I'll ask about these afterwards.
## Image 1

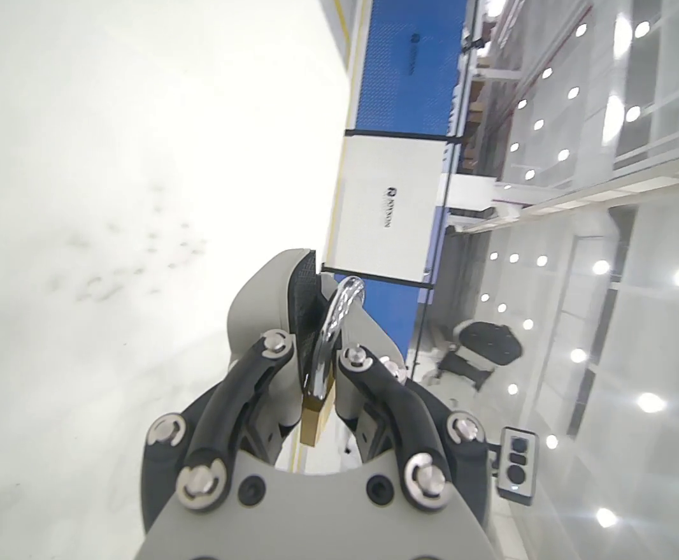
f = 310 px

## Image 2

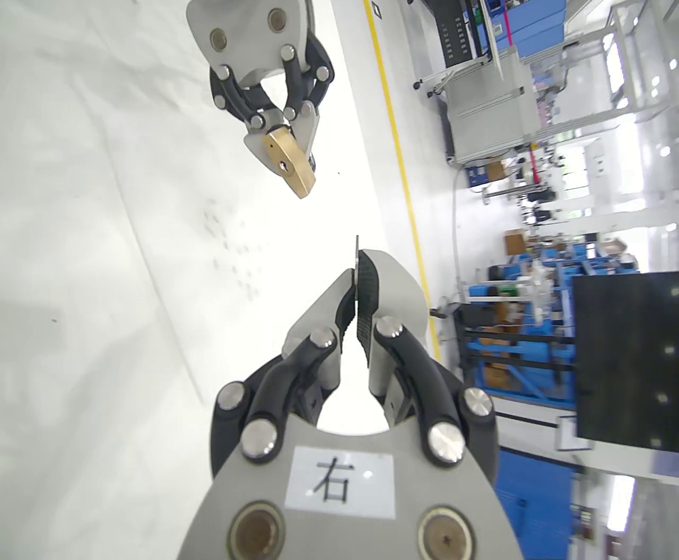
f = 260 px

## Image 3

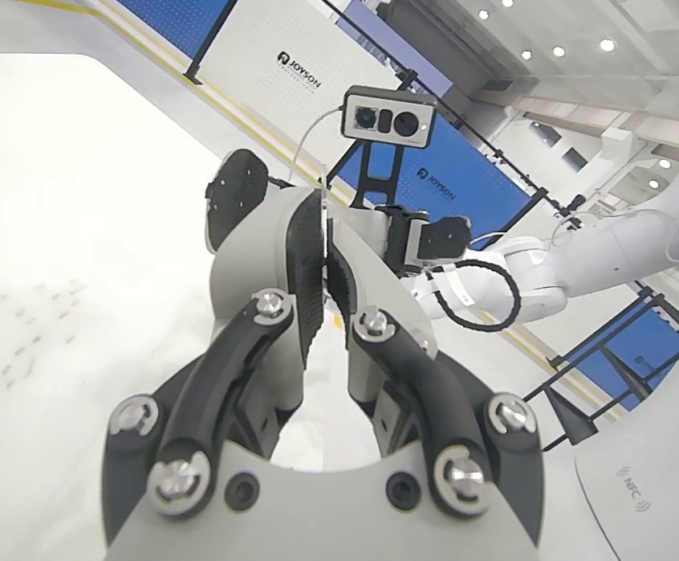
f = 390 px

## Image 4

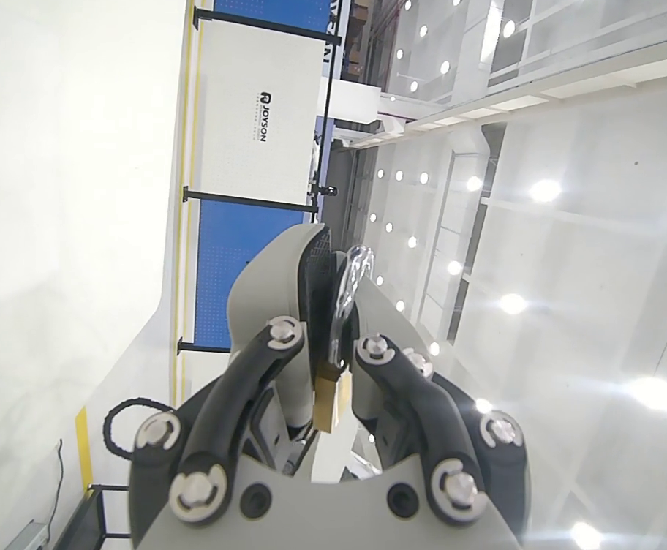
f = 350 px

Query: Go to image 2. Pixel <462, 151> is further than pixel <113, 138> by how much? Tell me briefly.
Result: About 2.42 m further away.
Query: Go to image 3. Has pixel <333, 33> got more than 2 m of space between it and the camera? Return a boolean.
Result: True
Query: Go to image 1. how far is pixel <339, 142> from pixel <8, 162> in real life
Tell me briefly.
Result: Straight line: 0.57 m.
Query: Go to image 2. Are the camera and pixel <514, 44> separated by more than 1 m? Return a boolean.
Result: True
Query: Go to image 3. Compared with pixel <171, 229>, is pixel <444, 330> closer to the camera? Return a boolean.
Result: False
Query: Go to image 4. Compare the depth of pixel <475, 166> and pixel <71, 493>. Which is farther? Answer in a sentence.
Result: I think pixel <475, 166>.
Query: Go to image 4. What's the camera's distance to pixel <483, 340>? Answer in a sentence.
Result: The depth is 8.23 m.
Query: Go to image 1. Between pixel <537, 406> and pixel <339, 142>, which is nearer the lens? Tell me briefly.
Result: Pixel <339, 142>, by the look of it.
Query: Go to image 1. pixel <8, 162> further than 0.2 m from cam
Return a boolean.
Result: False
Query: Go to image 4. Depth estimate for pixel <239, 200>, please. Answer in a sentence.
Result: The depth is 3.19 m.
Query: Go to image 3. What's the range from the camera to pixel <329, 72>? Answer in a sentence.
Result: It's 2.87 m away.
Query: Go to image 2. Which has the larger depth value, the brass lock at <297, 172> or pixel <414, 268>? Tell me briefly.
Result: Looks like pixel <414, 268>.
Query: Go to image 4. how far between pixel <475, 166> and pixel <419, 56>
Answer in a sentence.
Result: They're about 3.88 m apart.
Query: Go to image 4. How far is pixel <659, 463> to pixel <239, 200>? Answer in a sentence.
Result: It's about 7.02 m.
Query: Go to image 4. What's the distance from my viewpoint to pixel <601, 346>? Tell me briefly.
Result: About 5.68 m.
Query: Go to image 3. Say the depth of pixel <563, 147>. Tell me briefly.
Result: 6.09 m from the camera.
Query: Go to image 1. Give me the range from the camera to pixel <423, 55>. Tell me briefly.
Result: 2.88 m from the camera.
